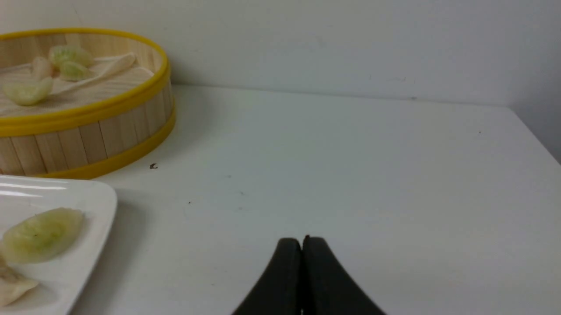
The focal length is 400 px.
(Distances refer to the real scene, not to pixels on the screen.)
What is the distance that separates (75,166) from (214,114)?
18.1 cm

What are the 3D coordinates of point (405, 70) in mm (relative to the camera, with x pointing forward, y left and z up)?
(543, -170, 124)

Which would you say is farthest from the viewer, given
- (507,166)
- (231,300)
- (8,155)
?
(507,166)

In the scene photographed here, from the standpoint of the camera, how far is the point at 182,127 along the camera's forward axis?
0.47 meters

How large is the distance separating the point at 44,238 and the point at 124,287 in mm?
67

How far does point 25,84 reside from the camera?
0.45 metres

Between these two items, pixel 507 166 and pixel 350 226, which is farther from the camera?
pixel 507 166

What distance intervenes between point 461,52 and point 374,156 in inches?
8.15

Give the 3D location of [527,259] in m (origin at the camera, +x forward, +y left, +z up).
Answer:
(0.321, -0.199, -0.079)

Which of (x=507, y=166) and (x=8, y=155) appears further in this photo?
(x=507, y=166)

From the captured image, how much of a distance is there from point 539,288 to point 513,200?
10.9cm

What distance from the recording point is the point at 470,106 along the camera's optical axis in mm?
554

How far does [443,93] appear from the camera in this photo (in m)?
0.56

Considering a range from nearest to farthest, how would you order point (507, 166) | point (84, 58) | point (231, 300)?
point (231, 300) < point (507, 166) < point (84, 58)

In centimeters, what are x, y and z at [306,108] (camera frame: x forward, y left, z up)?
(52.8, -3.4, 7.0)

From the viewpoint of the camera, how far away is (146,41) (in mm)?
508

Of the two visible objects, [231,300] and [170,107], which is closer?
[231,300]

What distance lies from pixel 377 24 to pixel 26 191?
0.43 metres

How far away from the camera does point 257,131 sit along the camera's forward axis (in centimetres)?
47.5

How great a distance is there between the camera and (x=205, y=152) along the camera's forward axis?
43.2 centimetres

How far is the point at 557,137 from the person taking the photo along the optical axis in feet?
1.91

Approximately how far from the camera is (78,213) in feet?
1.04

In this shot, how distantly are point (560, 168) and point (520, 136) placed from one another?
0.07 m
